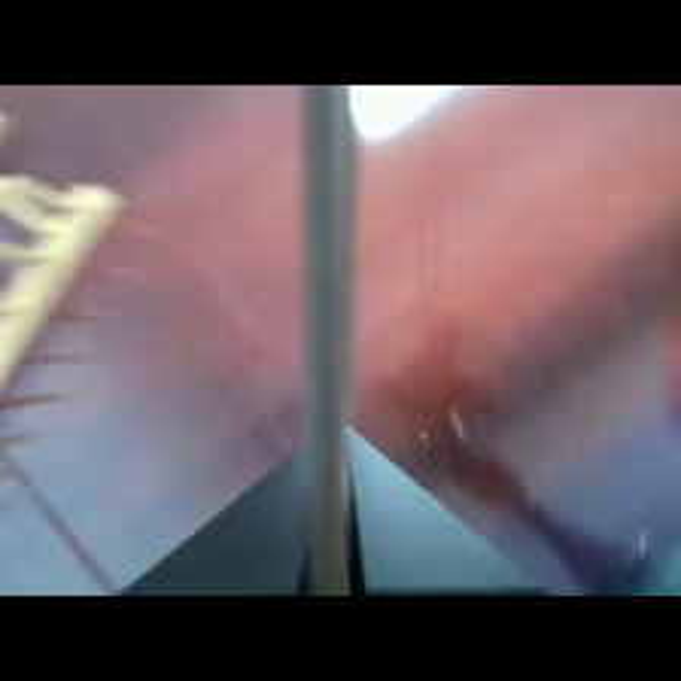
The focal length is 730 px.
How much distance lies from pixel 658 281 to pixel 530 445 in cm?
11.4

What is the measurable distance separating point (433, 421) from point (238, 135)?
0.674 ft

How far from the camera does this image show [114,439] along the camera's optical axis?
455mm

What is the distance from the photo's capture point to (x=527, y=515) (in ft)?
1.365

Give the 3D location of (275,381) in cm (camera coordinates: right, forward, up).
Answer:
(-2.5, 43.7, -1.7)

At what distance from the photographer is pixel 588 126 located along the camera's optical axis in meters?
0.404

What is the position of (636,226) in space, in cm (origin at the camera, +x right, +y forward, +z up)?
(17.5, 40.1, 6.9)

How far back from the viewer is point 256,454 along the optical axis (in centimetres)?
44.0

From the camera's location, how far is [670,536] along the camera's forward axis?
1.322 feet

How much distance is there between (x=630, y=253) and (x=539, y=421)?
105mm

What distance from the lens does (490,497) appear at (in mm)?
419

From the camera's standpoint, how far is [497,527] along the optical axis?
41.9cm

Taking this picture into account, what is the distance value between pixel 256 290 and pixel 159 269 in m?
0.063

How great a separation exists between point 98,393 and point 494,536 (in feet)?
0.832

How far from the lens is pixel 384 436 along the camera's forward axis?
1.403ft

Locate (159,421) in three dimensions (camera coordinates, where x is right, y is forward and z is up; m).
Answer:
(-0.097, 0.450, -0.042)

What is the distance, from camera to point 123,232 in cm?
45.1

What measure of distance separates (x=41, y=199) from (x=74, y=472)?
0.174 meters
